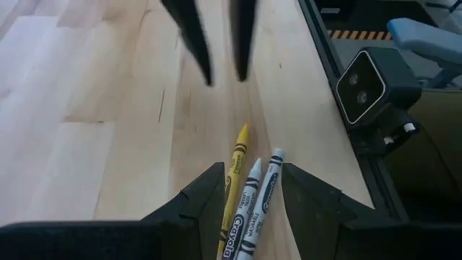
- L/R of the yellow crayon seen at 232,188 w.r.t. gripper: Left
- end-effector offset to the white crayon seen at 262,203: Right by 0.8cm, down by 3.8cm, forward by 2.7cm
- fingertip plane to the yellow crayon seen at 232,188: 3.6cm
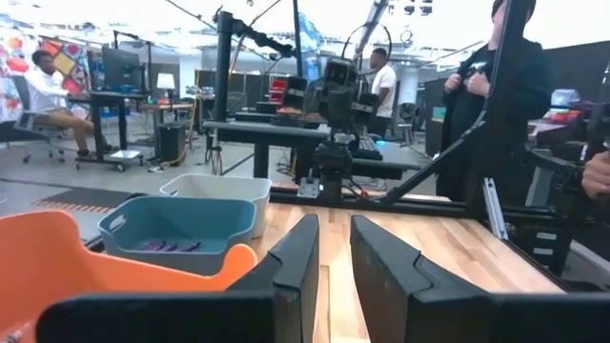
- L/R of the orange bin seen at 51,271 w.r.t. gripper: Left
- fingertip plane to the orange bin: 17.7cm
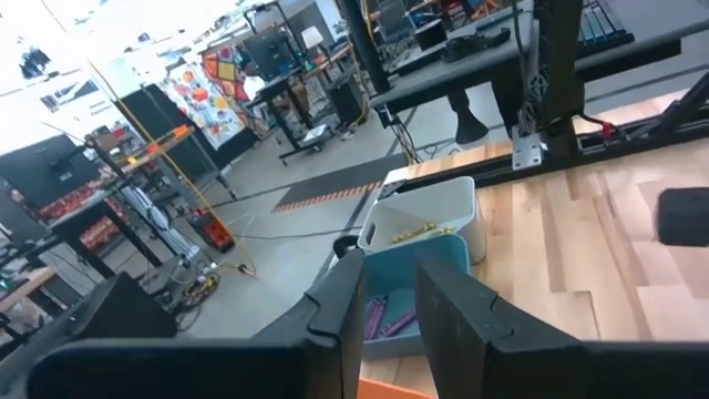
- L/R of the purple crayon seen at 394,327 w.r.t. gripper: Right
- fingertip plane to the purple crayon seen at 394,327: 32.2cm
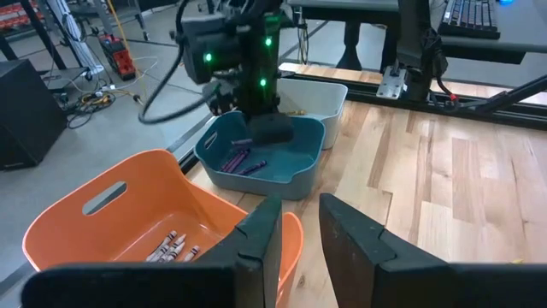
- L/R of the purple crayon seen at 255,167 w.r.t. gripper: Left
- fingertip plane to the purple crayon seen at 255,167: 38.1cm
